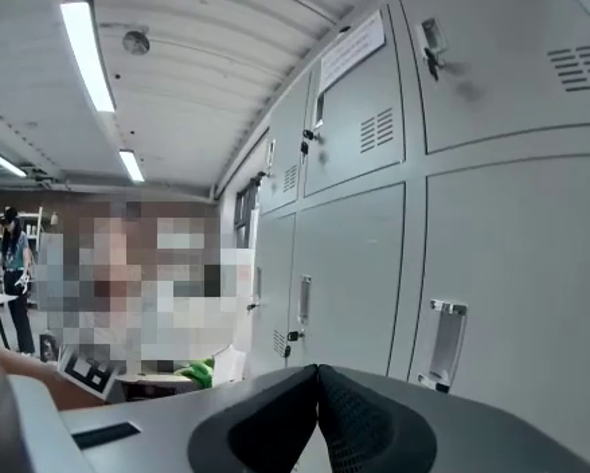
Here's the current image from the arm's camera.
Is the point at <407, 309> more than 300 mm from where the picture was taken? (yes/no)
no
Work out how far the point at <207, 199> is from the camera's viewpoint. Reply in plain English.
The depth of the point at <207, 199> is 4615 mm.
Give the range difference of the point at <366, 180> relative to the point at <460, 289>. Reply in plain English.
Taking the point at <460, 289> as the reference, the point at <366, 180> is farther away by 146 mm.
